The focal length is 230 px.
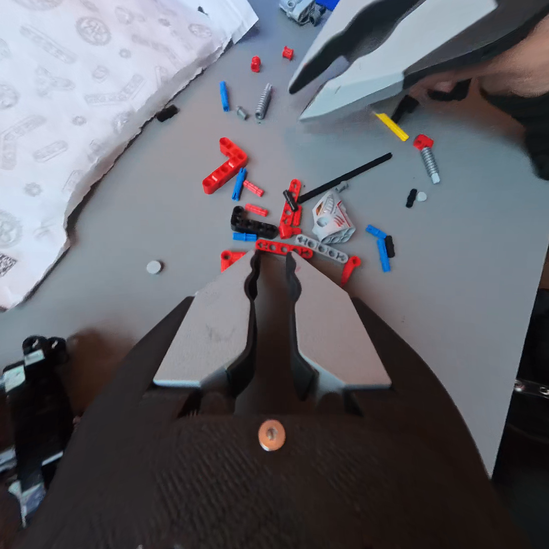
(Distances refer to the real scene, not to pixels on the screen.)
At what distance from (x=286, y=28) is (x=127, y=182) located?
20.7 cm

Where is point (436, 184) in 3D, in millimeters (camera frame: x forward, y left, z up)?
(195, -137, 76)

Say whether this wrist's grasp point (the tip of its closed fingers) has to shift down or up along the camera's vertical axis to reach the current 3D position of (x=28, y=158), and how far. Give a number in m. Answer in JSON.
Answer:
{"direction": "up", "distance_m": 0.051}

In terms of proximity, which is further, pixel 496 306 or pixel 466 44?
pixel 496 306

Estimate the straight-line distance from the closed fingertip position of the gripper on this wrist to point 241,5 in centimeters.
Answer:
20.7

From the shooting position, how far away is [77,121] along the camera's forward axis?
142 millimetres

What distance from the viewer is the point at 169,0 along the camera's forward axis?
184 millimetres

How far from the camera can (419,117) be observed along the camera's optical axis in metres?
0.21

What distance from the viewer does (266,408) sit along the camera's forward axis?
13.3 centimetres

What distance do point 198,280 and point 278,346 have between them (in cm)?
6.5

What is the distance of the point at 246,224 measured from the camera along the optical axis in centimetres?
15.4

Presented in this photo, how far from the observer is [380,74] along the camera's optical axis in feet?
0.43

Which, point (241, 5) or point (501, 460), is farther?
point (241, 5)

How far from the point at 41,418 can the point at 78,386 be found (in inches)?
0.90

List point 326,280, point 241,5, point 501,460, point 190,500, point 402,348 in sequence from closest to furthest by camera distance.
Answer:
point 190,500, point 402,348, point 326,280, point 501,460, point 241,5

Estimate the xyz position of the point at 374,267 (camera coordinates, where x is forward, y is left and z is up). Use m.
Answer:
(0.167, -0.072, 0.005)

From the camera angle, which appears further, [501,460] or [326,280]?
[501,460]

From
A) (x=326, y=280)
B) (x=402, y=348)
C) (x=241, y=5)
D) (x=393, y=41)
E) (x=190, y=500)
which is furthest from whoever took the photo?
(x=241, y=5)

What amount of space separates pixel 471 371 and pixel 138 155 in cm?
27.4

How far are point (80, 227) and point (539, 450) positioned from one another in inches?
13.17

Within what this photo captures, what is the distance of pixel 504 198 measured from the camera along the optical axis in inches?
8.00

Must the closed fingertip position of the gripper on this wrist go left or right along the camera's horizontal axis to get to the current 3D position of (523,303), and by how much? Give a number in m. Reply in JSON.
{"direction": "right", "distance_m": 0.195}

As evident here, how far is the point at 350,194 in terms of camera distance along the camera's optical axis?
0.18 metres

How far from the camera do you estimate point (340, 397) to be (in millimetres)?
60

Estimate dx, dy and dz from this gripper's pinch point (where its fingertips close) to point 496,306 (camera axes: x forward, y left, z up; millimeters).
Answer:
(22, -168, -40)

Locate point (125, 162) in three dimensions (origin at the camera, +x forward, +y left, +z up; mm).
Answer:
(157, 101, 76)

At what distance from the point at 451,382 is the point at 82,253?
0.25 m
